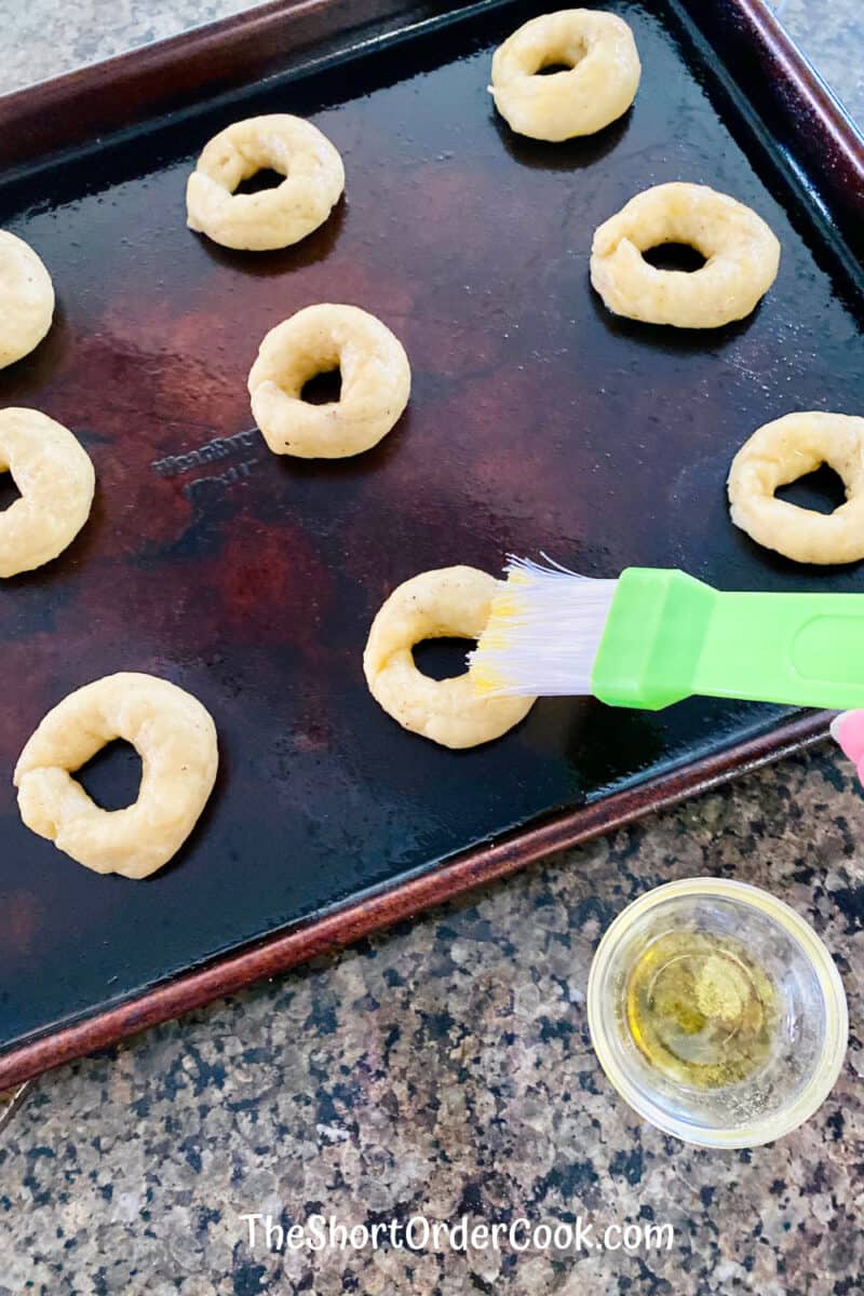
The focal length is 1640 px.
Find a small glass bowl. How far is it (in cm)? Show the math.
Location: (791, 1030)
Opposite edges: (658, 888), (787, 1132)
Span in the image = √((787 − 658)² + (1132 − 888)²) = 276 px
Physical span ≈ 7.4 cm
Depth = focal length × physical span / span in the image = 1640 × 7.4 / 276 = 44.0 cm
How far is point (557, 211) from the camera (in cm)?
55.2
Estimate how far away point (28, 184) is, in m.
0.567
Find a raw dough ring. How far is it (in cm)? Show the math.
Location: (162, 773)
Opposite edges: (56, 844), (190, 696)
Span in the image = √((190 − 56)² + (844 − 696)²) = 200 px
Physical span ≈ 5.8 cm
Depth = focal length × physical span / span in the image = 1640 × 5.8 / 200 = 47.6 cm
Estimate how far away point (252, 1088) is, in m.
0.451
